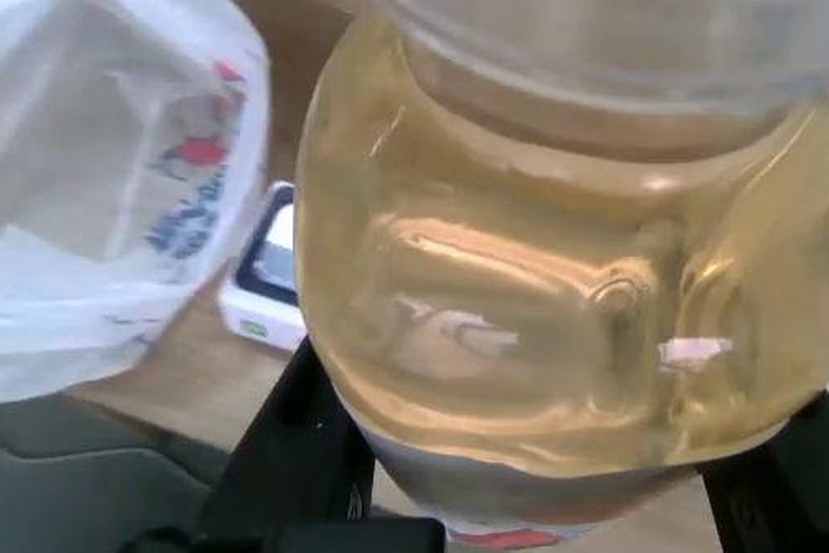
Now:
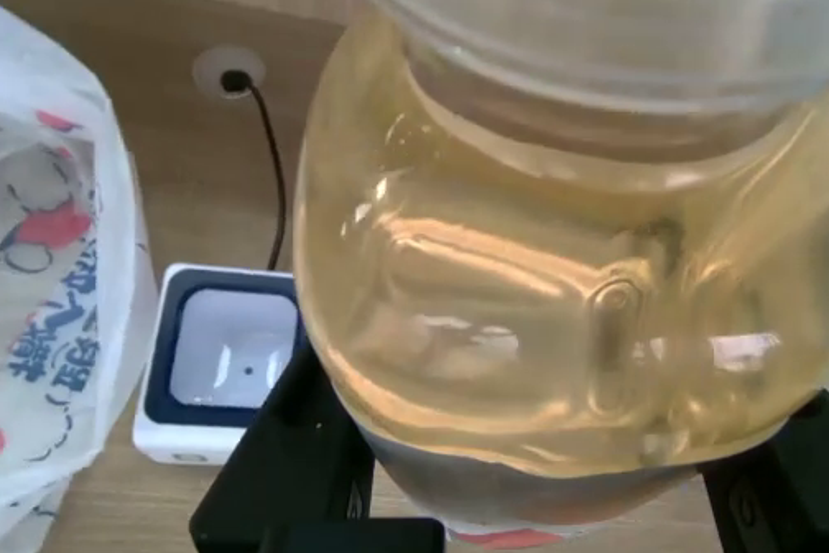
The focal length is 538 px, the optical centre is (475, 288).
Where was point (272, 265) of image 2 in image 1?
hidden
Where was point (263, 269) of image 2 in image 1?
hidden
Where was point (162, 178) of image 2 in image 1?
[284, 138]
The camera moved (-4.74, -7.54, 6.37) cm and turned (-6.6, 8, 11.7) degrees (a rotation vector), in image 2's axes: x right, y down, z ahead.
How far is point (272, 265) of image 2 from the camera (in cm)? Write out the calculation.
Match in image 1: hidden, so can't triangulate
Estimated depth ≈ 43.6 cm
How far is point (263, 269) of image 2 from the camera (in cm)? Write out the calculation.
Match in image 1: hidden, so can't triangulate
Estimated depth ≈ 42.6 cm
